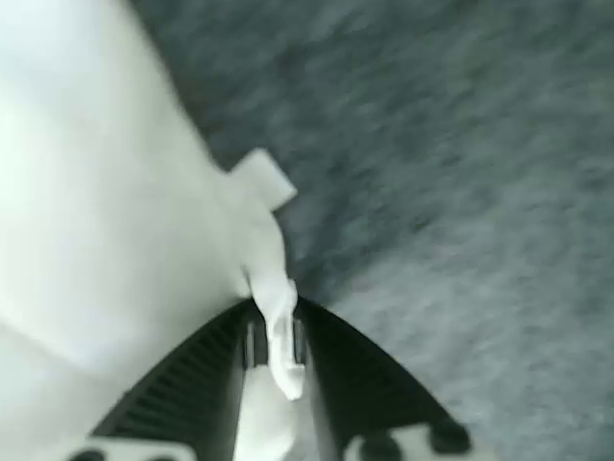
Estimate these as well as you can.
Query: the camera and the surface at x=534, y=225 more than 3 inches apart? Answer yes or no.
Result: Yes
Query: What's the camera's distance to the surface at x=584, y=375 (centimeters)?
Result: Seen from the camera, the surface at x=584, y=375 lies at a depth of 15 centimeters.
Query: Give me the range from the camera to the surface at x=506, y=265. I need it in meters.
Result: The surface at x=506, y=265 appears at a camera distance of 0.12 meters.
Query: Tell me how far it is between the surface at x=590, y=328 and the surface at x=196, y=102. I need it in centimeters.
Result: The vector from the surface at x=590, y=328 to the surface at x=196, y=102 has a length of 13 centimeters.
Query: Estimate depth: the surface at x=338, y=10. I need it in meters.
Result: Measured from the camera, the surface at x=338, y=10 is 0.09 meters away.
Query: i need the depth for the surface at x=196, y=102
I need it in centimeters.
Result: The distance from the camera to the surface at x=196, y=102 is 9 centimeters.
